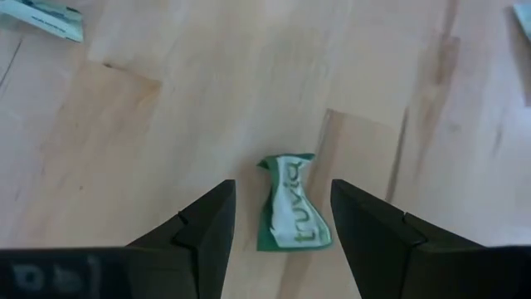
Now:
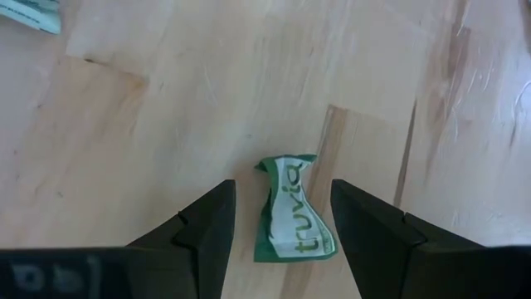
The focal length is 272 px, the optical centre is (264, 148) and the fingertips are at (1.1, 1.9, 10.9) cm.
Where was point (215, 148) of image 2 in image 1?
[221, 147]
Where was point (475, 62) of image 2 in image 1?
[464, 69]
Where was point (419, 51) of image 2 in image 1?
[411, 59]
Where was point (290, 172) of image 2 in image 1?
[290, 169]
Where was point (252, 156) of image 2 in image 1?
[255, 155]
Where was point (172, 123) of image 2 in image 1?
[183, 124]
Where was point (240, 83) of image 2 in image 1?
[245, 88]
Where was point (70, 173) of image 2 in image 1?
[88, 168]
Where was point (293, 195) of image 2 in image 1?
[292, 190]
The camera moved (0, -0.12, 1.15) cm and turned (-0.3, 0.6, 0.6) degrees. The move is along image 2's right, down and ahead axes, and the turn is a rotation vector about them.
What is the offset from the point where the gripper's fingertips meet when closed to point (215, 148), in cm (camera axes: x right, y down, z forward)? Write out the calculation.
Match in image 1: (221, 147)
Lens distortion: small
Without the rotation = (221, 147) rotated by (0.3, -0.6, -0.6) degrees = (218, 146)
Disparity in x = 218 - 215 = 3 px, too small to triangulate
Depth by eye: about 12.9 cm
Right of the camera = (x - centre x) * depth / focal length = (215 - 264) * 12.9 / 272 = -2.3 cm
Down from the camera = (y - centre y) * depth / focal length = (148 - 148) * 12.9 / 272 = 0.0 cm
From the fingertips = (right, down, depth) - fingertips = (-2.3, 0.0, 12.9) - (1.1, 1.9, 10.9) = (-3.4, -1.9, 2.0) cm
Is that point where the fingertips would close? no
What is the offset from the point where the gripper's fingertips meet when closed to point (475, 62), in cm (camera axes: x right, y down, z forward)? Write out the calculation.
Match in image 1: (464, 69)
Lens distortion: small
Without the rotation = (464, 69) rotated by (0.3, -0.6, -0.6) degrees = (459, 66)
Disparity in x = 459 - 475 = -16 px
Pixels from centre = 459 - 264 = 195 px
Depth = (focal length * move right - pixels from centre * move ahead) / disparity = (272 * 0 - 195 * 1.15) / (-16) = (0 - 224.25) / (-16) = -224.25 / (-16) = 14.0 cm
Right of the camera: about 11.1 cm
Down from the camera: about -4.5 cm
From the fingertips = (right, down, depth) - fingertips = (11.1, -4.5, 14.0) - (1.1, 1.9, 10.9) = (10.0, -6.4, 3.1) cm
Is that point where the fingertips would close? no
